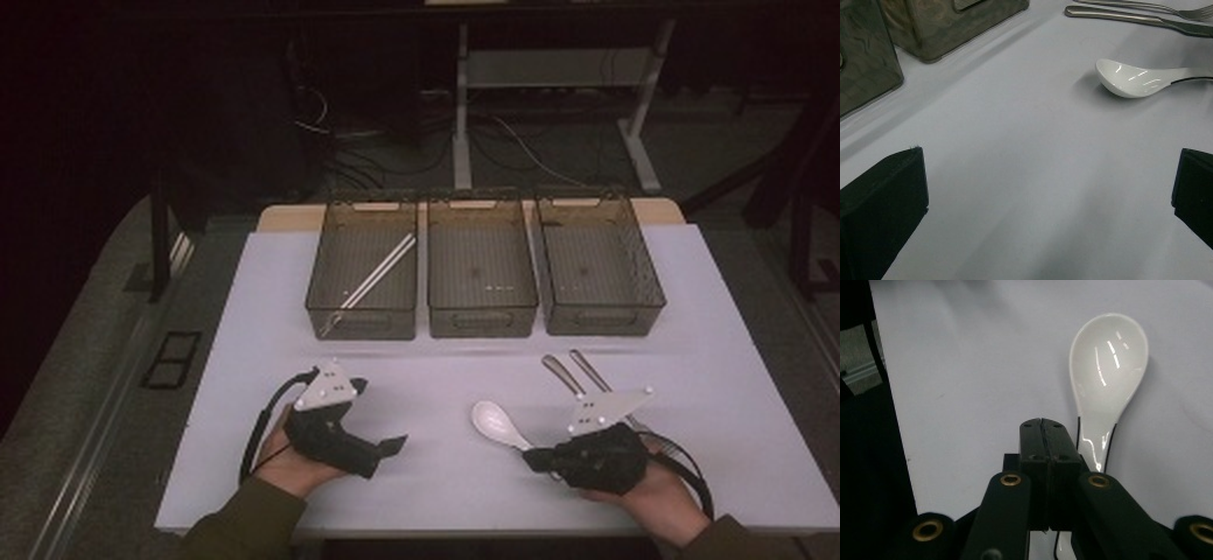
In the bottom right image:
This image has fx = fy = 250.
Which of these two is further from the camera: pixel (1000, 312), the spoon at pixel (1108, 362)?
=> Pixel (1000, 312).
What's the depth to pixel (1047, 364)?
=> ~168 mm.
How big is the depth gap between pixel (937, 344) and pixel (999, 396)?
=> ~34 mm.
